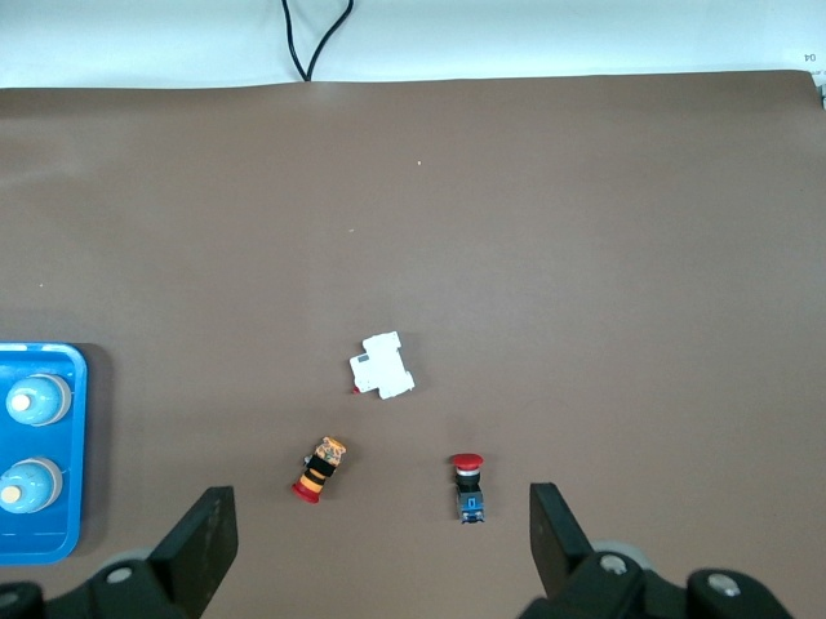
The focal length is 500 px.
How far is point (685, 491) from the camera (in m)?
0.654
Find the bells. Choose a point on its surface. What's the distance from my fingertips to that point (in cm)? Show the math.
Where the fingertips would meet: pixel (382, 493), depth ~ 16.4 cm
Bells: pixel (26, 484), depth ~ 58.9 cm
Forward = object depth - fingertip depth = 58.9 - 16.4 = 42.5 cm
Right of the fingertips ~ -45.3 cm
Down from the fingertips ~ 14.6 cm
Distance = sqrt(forward**2 + right**2 + down**2) = sqrt(42.5**2 + (-45.3)**2 + 14.6**2) = 63.8 cm
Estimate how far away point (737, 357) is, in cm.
66.7
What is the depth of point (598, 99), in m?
0.682
